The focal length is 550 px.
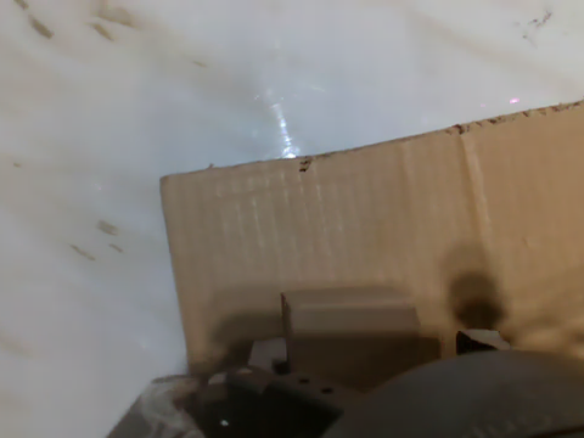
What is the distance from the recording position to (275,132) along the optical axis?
275mm

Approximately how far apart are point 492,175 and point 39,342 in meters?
0.236

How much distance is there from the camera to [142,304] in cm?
26.8

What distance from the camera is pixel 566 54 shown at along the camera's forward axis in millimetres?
283

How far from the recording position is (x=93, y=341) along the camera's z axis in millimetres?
266

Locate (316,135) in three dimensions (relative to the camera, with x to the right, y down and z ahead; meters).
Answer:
(0.012, -0.042, 0.276)

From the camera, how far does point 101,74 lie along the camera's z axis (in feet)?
0.897

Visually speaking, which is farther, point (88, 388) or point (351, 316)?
point (88, 388)

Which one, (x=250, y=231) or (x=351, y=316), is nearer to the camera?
(x=351, y=316)

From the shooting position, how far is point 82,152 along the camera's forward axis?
0.271 meters

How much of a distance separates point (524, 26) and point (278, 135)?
136mm

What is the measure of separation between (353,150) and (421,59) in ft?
0.191

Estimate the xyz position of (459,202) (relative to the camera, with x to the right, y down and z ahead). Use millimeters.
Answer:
(82, -8, 274)

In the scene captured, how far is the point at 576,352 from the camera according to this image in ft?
0.897

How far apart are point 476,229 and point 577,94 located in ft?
0.282

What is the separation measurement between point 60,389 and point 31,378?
15mm

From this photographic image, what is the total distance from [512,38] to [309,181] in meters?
0.126

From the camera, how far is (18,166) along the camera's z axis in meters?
0.269

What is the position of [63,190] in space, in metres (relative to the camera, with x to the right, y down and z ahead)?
(-0.113, -0.014, 0.269)

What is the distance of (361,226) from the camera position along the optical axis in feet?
0.888

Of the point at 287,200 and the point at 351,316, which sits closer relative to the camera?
the point at 351,316
